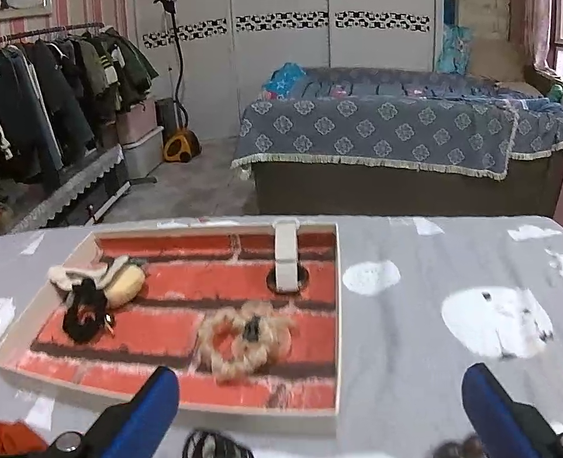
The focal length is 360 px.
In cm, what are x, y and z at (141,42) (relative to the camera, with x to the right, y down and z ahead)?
(-145.9, -192.0, 314.4)

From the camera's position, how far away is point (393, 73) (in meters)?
2.948

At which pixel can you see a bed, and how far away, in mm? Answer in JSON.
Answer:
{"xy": [375, 135], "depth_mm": 1505}

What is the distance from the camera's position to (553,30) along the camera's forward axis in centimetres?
221.7

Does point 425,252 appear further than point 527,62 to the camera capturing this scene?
No

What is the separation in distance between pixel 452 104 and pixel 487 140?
0.772ft

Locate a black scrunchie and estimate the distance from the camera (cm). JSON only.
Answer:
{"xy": [83, 318], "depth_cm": 31.2}

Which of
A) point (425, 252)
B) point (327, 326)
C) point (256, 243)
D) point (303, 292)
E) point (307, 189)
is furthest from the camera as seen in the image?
point (307, 189)

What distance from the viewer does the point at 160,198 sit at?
250.5 cm

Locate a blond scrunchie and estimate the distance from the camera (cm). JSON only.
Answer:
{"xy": [240, 338], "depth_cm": 28.7}

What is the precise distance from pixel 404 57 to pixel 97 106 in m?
2.673

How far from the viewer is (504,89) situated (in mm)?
2526

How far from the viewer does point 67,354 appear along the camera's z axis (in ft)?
0.971

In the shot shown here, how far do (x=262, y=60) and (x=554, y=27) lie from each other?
110.89 inches

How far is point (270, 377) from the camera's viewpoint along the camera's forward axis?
26.2cm

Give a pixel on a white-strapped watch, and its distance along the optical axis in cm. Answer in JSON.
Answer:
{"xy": [286, 260], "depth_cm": 34.5}

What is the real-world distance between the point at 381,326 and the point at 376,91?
254.1 cm

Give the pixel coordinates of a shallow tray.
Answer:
[332, 347]

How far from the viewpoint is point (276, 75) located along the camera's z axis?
9.033 ft

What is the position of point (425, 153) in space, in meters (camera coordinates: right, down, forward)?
(0.641, -0.352, 1.512)

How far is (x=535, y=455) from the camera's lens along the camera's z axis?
0.169 ft

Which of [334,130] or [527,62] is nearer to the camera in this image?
[334,130]
